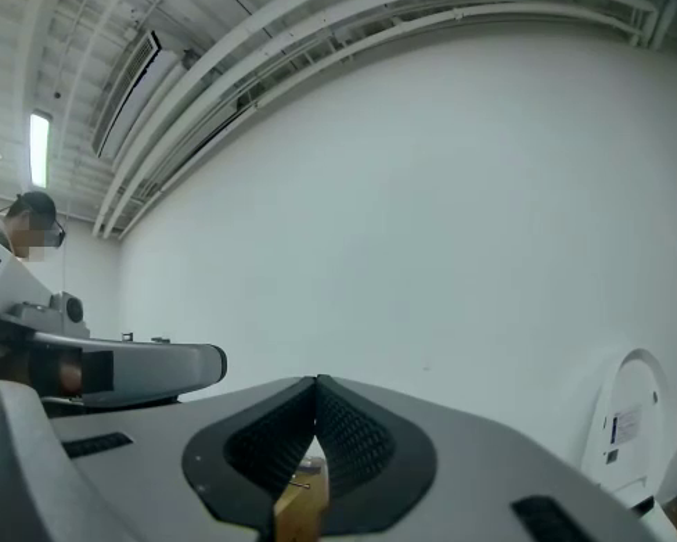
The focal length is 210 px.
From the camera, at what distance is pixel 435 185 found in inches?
27.21

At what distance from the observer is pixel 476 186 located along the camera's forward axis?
0.631m

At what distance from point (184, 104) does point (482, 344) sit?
2146 mm

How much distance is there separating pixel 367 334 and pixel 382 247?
12.16 inches

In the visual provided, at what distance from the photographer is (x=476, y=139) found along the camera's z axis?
647 mm

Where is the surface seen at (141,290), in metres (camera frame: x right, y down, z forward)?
(-2.082, 0.202, 1.689)

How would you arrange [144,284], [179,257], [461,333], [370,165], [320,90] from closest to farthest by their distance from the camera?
[461,333] → [370,165] → [320,90] → [179,257] → [144,284]

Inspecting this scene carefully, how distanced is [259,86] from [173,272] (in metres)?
1.548

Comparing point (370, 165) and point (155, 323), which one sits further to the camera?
point (155, 323)

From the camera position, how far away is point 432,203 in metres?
0.687

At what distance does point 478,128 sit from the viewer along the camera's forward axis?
2.125ft

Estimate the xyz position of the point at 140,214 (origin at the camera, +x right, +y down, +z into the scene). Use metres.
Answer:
(-2.520, -0.750, 1.986)

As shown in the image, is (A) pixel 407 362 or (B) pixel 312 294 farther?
(B) pixel 312 294

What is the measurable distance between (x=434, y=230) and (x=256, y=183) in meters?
0.961

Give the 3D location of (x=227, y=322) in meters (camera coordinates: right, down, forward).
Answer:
(-0.585, 0.273, 1.004)

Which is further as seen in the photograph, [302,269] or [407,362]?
[302,269]

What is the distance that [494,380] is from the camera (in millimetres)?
511

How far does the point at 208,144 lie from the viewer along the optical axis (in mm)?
1310

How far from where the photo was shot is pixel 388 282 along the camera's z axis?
0.705 meters

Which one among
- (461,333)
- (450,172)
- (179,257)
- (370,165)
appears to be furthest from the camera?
(179,257)

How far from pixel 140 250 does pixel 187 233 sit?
1.294 m

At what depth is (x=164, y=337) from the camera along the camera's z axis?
1314 mm

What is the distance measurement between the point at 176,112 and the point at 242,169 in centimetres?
80.2
